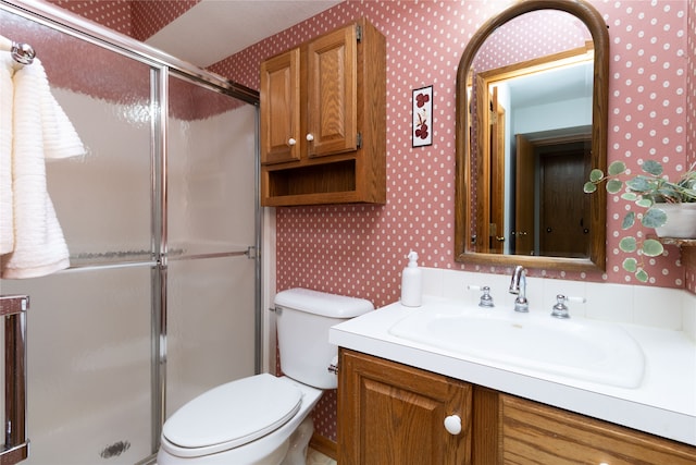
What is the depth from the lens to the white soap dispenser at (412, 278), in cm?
124.8
